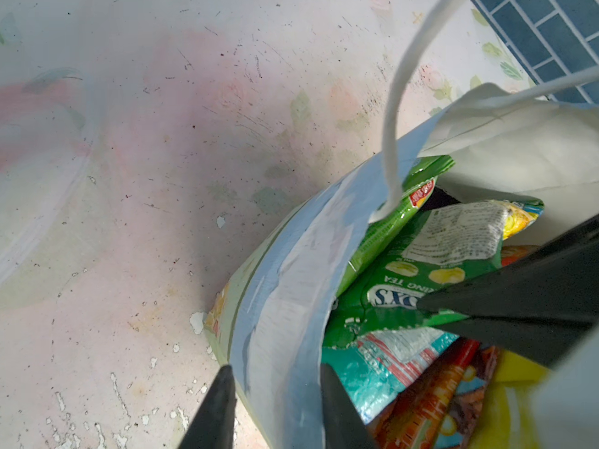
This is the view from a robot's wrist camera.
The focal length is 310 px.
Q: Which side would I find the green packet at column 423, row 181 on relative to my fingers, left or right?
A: From what I can see, right.
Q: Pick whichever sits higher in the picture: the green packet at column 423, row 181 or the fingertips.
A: In the picture, the green packet at column 423, row 181 appears higher than the fingertips.
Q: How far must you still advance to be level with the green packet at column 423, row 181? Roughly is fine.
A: About 12 centimetres along the axis.
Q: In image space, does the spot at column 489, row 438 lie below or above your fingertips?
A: In the image, the spot at column 489, row 438 is below the fingertips.
